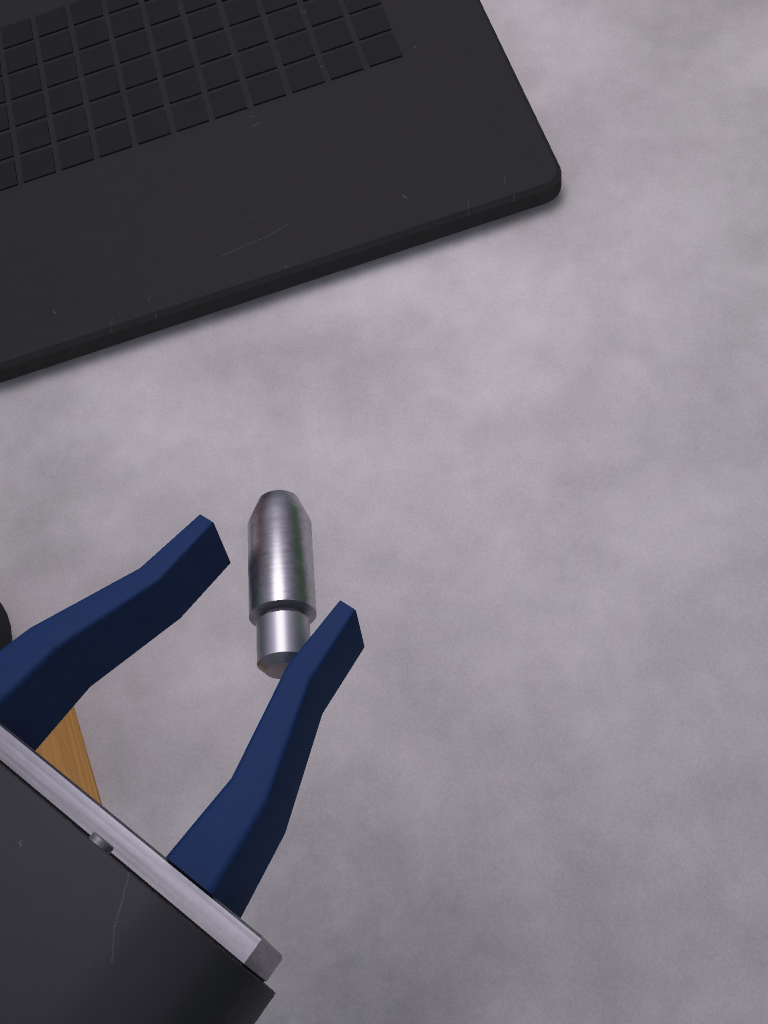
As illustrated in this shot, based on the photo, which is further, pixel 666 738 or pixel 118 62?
pixel 118 62

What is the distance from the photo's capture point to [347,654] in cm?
22.0

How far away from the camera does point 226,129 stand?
0.447 meters

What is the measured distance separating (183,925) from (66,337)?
0.996 feet

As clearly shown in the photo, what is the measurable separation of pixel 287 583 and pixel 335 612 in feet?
0.049

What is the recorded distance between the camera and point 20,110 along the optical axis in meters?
0.472

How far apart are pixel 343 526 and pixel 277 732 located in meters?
0.176

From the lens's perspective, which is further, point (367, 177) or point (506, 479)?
point (367, 177)

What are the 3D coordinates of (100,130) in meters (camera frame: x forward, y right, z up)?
(0.459, -0.135, 0.182)

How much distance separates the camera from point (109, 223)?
0.434m

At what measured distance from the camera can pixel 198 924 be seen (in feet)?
0.584

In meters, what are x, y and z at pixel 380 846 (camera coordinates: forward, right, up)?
(0.321, -0.001, -0.112)

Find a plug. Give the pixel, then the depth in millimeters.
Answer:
(280, 579), 221 millimeters

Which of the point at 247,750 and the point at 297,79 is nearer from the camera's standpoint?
the point at 247,750

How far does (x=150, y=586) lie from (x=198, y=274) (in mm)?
229

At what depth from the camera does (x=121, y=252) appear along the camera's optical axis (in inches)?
16.79

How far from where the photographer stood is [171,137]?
1.476 feet

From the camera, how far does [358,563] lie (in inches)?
14.28
